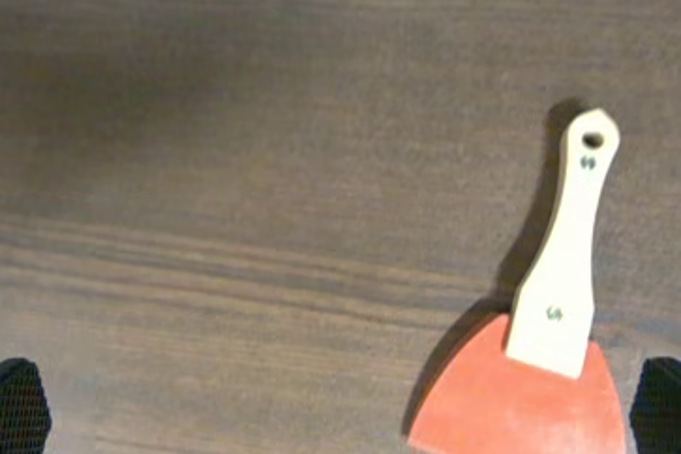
Are the gripper fingertips closer than 400 mm to the scraper near (552, 327)?
yes
